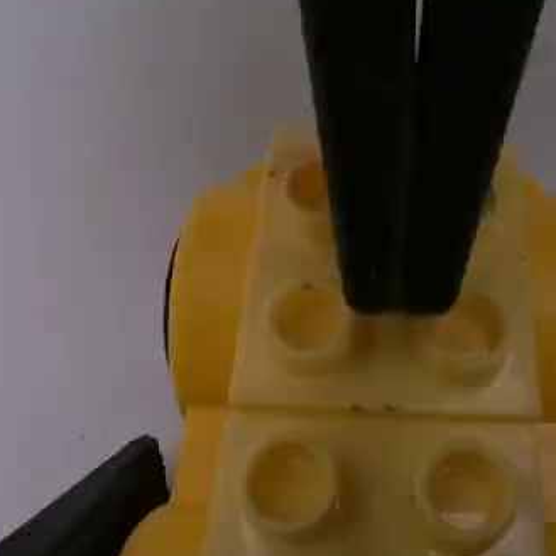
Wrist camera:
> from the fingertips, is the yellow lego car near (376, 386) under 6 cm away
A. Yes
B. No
A.
